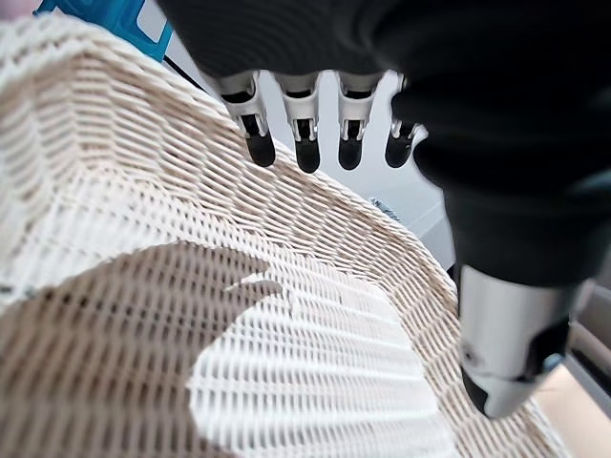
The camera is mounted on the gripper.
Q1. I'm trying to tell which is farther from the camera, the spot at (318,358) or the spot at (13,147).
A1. The spot at (318,358) is the more distant one.

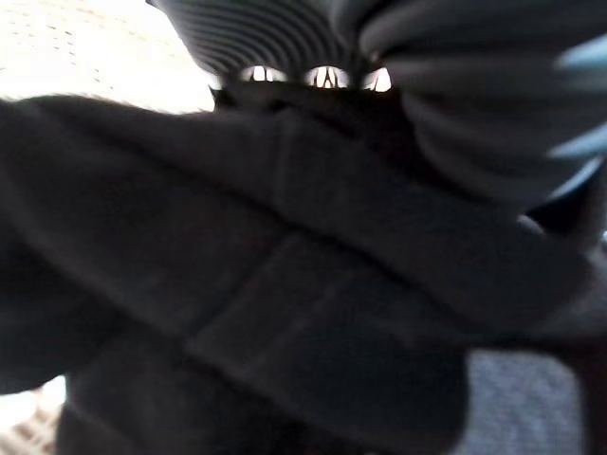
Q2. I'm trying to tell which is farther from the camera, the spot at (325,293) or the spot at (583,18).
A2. The spot at (325,293) is the more distant one.

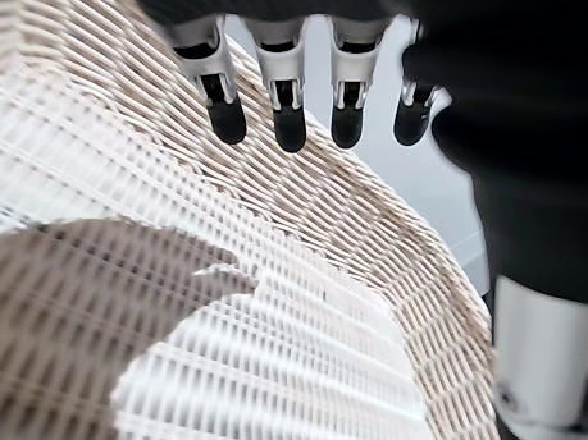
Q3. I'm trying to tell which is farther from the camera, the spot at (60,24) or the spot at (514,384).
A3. The spot at (60,24) is the more distant one.

